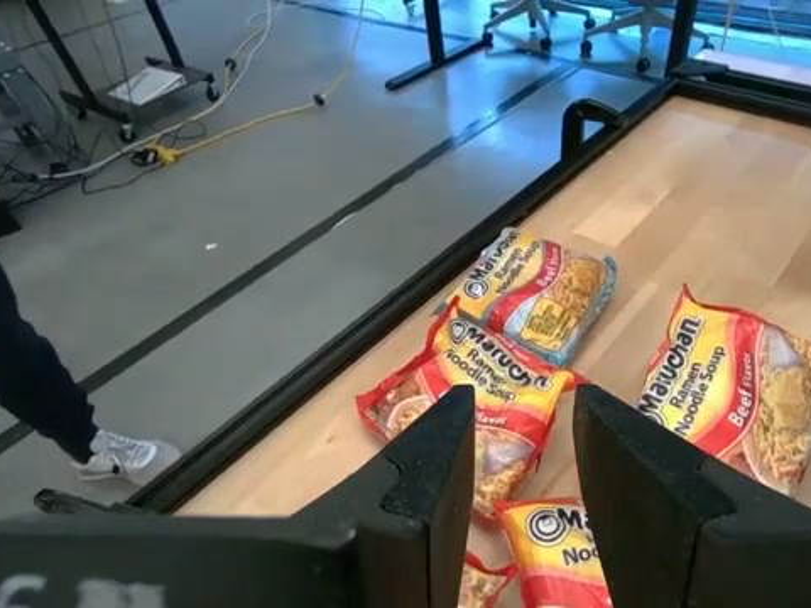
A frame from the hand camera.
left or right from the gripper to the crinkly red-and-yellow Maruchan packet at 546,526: right
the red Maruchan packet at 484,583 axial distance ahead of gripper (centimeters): 13
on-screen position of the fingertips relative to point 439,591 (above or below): above
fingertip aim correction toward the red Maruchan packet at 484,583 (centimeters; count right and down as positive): (0, 18)
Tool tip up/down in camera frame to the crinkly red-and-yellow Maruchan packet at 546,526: down
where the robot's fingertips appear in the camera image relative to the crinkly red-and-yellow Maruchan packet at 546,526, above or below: above
